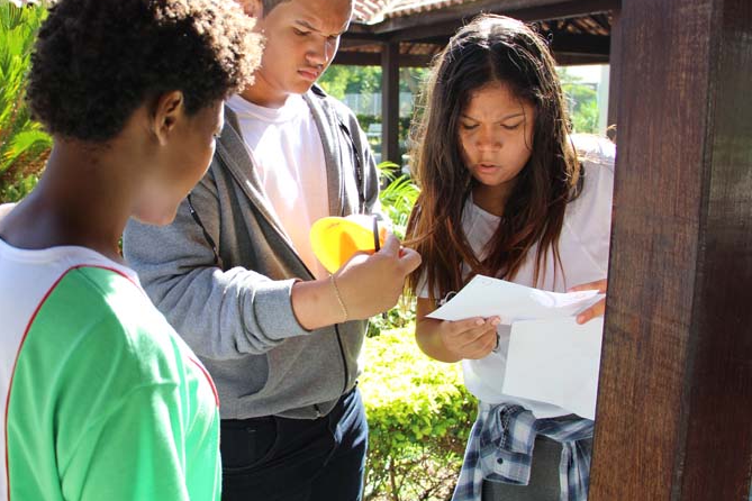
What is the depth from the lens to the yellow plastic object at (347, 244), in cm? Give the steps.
Opposite edges: (310, 231), (388, 231)
Actual size parallel to the image plane ≈ 16.2 cm
Size in pixels = 388 - 310 = 78 px
Focal length ≈ 720 px
Distance = focal length × actual size / size in pixels = 720 × 16.2 / 78 = 149.5 cm
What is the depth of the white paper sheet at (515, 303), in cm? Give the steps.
Opposite edges: (427, 316), (603, 294)
Actual size parallel to the image plane ≈ 33.8 cm
Size in pixels = √((603 - 427)² + (316 - 294)²) = 177 px
Distance = focal length × actual size / size in pixels = 720 × 33.8 / 177 = 137.5 cm
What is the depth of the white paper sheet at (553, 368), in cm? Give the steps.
Opposite edges: (564, 316), (564, 414)
Actual size parallel to the image plane ≈ 20.1 cm
Size in pixels = 414 - 316 = 98 px
Distance = focal length × actual size / size in pixels = 720 × 20.1 / 98 = 147.7 cm
